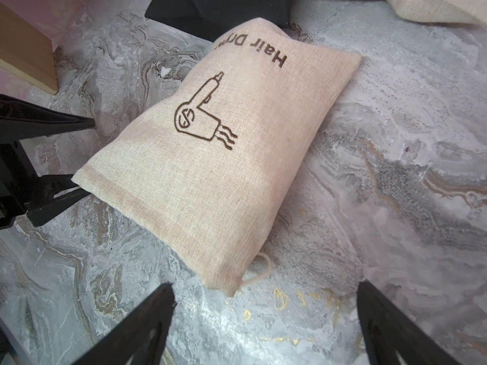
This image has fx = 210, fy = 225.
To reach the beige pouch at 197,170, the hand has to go left.
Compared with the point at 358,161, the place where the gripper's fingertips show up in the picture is lower.
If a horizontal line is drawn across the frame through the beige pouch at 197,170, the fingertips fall below it.
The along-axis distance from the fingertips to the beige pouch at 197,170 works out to 0.089 meters.
